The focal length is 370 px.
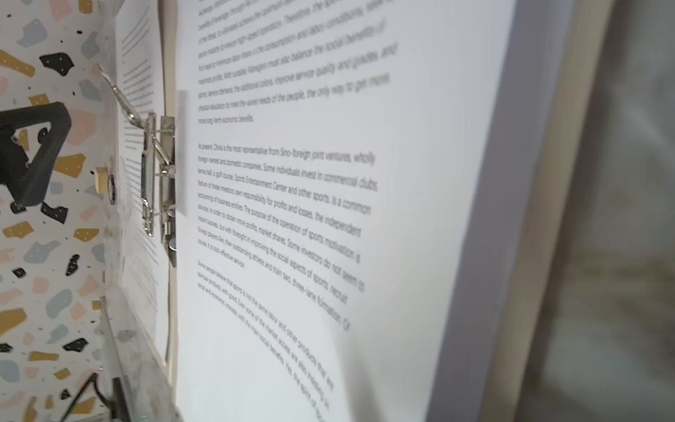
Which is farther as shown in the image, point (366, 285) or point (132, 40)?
point (132, 40)

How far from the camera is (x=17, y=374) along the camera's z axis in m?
0.641

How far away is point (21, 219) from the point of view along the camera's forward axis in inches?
23.03

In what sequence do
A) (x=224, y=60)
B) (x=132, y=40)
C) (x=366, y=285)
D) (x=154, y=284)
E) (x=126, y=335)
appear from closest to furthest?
(x=366, y=285) → (x=224, y=60) → (x=154, y=284) → (x=132, y=40) → (x=126, y=335)

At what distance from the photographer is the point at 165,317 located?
287mm

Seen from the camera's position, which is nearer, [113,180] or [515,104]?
[515,104]

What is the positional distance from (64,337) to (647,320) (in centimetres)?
88.1

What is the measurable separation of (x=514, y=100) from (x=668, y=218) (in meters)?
0.031

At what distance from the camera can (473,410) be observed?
0.084m

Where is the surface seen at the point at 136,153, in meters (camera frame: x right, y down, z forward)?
(-0.203, -0.053, 0.358)

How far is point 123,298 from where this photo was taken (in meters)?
0.480

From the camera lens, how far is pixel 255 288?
156mm

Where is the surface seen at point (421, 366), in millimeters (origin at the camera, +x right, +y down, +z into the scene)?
(20, 36, 91)

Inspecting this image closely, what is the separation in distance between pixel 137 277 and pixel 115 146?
18.3 centimetres

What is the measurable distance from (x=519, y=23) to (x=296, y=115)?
0.072 meters

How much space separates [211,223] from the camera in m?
0.197

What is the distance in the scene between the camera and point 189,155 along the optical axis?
0.224m

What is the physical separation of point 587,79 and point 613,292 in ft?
0.113

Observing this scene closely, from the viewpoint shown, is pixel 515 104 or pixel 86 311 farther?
pixel 86 311

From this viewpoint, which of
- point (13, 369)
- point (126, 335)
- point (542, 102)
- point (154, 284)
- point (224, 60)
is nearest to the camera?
point (542, 102)

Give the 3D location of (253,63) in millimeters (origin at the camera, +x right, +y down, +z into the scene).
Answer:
(-36, -57, 155)

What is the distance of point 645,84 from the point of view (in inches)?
2.51

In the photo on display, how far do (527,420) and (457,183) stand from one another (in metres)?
0.048
